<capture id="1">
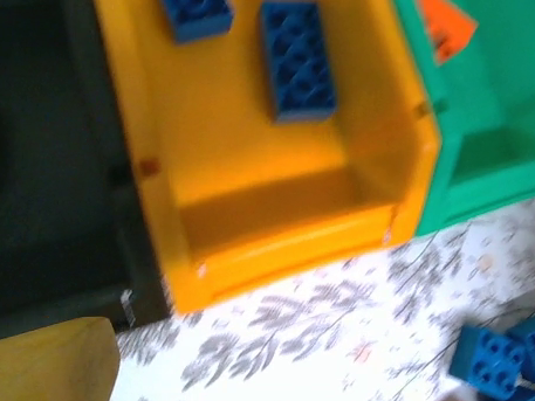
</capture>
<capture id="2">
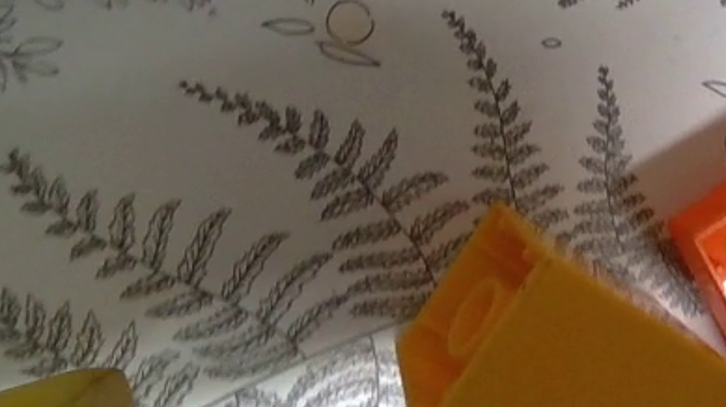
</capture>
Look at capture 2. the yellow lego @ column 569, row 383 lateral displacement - right: 0.014m
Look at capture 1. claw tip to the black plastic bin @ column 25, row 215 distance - 0.182m
